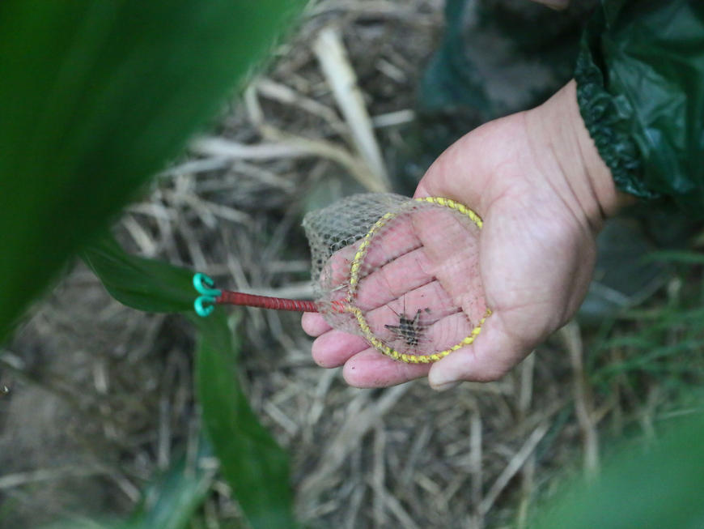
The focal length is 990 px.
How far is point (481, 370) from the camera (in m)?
0.433
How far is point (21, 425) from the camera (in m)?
0.594
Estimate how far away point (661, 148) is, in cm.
42.9
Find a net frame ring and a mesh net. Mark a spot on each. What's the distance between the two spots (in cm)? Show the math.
Net frame ring: at (355, 281), depth ≈ 49.0 cm
Mesh net: at (399, 273), depth ≈ 48.9 cm
Difference in the image plane ≈ 2.2 cm
Depth difference = 49.0 - 48.9 = 0.1 cm
Total distance = sqrt(difference in the image plane^2 + depth difference^2) = sqrt(2.2^2 + 0.1^2) = 2.2 cm
